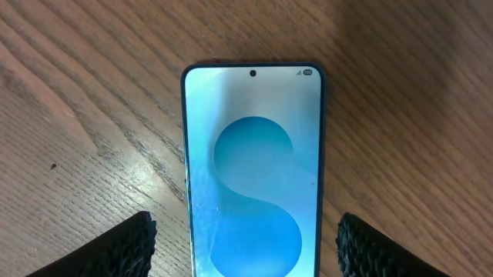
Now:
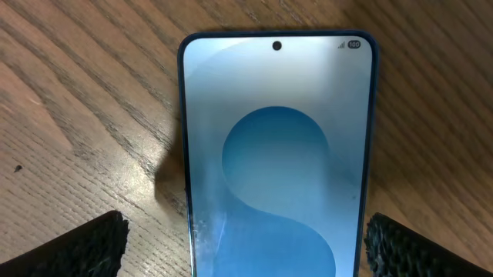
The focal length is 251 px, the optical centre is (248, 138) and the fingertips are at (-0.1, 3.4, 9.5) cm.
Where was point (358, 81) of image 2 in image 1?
[311, 98]
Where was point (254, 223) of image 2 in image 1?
[240, 206]
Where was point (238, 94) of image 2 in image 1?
[225, 108]
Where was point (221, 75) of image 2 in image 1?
[213, 94]
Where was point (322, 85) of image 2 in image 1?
[286, 101]
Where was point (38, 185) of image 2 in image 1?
[68, 180]
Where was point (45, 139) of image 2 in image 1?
[75, 143]
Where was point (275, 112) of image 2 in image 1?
[253, 121]
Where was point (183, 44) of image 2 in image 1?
[185, 72]
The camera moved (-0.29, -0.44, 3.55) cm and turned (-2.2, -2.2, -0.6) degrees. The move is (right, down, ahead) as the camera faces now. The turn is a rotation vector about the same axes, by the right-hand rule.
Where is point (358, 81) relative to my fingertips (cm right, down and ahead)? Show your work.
Match in image 1: (311, 98)
Lens distortion: small
Corrected for the turn = (311, 98) rotated by (2.2, 2.2, 0.6) degrees = (322, 88)
Shift in x = 322 − 358 = -36 px
Pixels from centre = 322 − 248 = 74 px
Depth = (focal length × move right − pixels from centre × move ahead) ÷ shift = (251 × (-0.29) − 74 × 3.55) ÷ (-36) = (-72.79 − 262.7) ÷ (-36) = -335.49 ÷ (-36) = 9.3 cm
Right of the camera = (x − centre x) × depth ÷ focal length = (358 − 248) × 9.3 ÷ 251 = 4.1 cm
Down from the camera = (y − centre y) × depth ÷ focal length = (81 − 138) × 9.3 ÷ 251 = -2.1 cm
Offset = (right, down, depth) − fingertips = (4.1, -2.1, 9.3) − (-0.1, 3.4, 9.5) = (4.2, -5.5, -0.2) cm
Between the fingers? no
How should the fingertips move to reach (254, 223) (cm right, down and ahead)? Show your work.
Match in image 1: (240, 206)
Lens distortion: small
Corrected for the turn = (240, 206) rotated by (2.2, 2.2, 0.6) degrees = (249, 196)
Shift in y = 196 − 223 = -27 px
Pixels from centre = 196 − 138 = 58 px
Depth = (focal length × move down − pixels from centre × move ahead) ÷ shift = (251 × (-0.44) − 58 × 3.55) ÷ (-27) = (-110.44 − 205.9) ÷ (-27) = -316.34 ÷ (-27) = 11.7 cm
Right of the camera = (x − centre x) × depth ÷ focal length = (254 − 248) × 11.7 ÷ 251 = 0.3 cm
Down from the camera = (y − centre y) × depth ÷ focal length = (223 − 138) × 11.7 ÷ 251 = 4.0 cm
Offset = (right, down, depth) − fingertips = (0.3, 4.0, 11.7) − (-0.1, 3.4, 9.5) = (0.4, 0.6, 2.2) cm
Between the fingers? no
